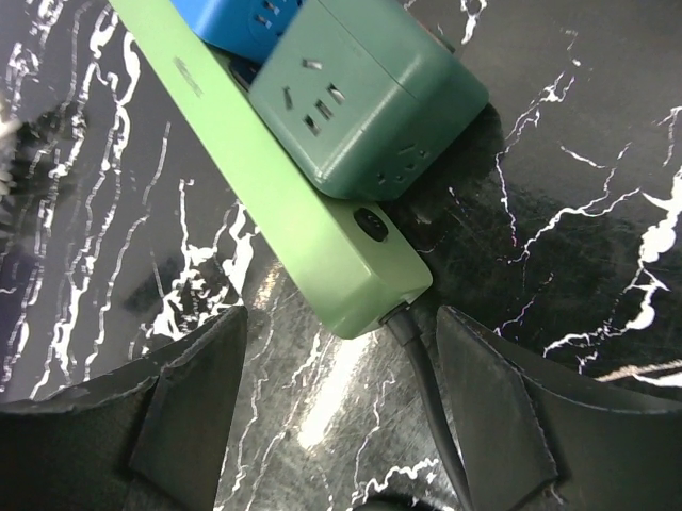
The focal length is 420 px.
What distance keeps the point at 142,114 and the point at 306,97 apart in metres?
0.183

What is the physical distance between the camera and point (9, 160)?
345mm

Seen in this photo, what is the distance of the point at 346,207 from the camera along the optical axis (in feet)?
0.505

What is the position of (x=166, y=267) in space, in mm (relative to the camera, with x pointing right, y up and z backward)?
(-109, -5, -254)

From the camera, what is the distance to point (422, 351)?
155mm

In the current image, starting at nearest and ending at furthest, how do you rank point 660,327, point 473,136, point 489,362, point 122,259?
point 489,362
point 660,327
point 473,136
point 122,259

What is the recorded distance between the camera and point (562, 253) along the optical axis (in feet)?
0.500

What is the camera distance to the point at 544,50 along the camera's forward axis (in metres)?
0.156

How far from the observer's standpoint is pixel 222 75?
0.166 m

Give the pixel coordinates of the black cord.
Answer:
[426, 395]

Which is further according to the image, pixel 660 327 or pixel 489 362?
pixel 660 327

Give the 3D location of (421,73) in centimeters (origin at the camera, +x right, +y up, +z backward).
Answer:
(2.2, 5.5, -12.2)

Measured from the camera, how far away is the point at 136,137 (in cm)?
27.1

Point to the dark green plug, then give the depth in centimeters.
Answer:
(362, 101), 12.7 centimeters

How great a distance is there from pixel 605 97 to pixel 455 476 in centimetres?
15.0

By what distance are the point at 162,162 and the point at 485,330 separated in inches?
8.81

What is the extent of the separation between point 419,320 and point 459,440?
2.53 inches

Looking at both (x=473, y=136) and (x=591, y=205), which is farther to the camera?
(x=473, y=136)

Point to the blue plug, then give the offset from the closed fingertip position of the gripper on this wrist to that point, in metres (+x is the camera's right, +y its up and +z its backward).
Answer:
(240, 21), offset (-0.040, 0.115, -0.016)

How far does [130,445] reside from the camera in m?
0.068
